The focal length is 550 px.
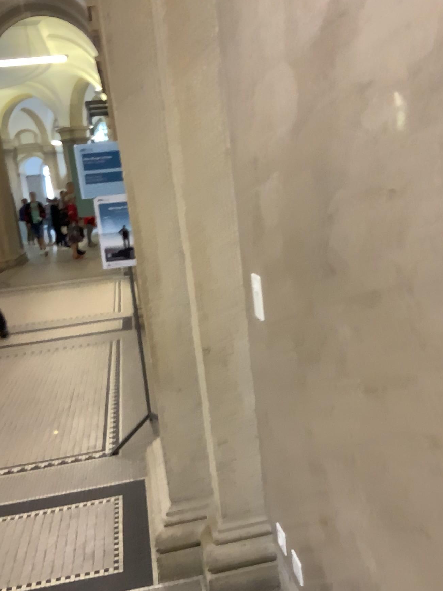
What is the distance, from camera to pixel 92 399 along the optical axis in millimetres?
4162

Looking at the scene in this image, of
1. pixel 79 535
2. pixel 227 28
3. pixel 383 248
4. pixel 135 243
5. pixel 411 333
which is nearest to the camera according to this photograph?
pixel 411 333

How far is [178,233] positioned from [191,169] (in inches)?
11.3

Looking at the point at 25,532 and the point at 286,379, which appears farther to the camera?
the point at 25,532

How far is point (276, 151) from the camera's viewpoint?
1.34 m

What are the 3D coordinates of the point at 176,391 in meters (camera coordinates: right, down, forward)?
(-0.18, 0.38, 2.14)

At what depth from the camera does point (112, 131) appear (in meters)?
1.91

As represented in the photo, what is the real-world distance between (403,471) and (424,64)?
2.01 ft

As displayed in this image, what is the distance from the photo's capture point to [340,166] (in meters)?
0.98

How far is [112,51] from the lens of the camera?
1.88m

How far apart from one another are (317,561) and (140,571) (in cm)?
105

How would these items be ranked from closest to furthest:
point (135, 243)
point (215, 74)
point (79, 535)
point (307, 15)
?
point (307, 15) → point (215, 74) → point (135, 243) → point (79, 535)

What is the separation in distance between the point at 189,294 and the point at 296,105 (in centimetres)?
97

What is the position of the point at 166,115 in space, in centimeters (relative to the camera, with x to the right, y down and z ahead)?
(-19, -62, 189)

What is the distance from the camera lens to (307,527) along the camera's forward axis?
1557mm

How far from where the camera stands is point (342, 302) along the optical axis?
106cm

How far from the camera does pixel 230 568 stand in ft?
6.76

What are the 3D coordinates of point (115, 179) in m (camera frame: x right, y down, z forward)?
(-0.61, -0.66, 3.15)

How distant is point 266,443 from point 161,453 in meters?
0.51

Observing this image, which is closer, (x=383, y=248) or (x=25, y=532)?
(x=383, y=248)

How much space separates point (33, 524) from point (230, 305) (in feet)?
5.26

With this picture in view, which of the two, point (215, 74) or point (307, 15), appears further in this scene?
point (215, 74)

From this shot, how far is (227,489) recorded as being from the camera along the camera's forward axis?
2.07 metres
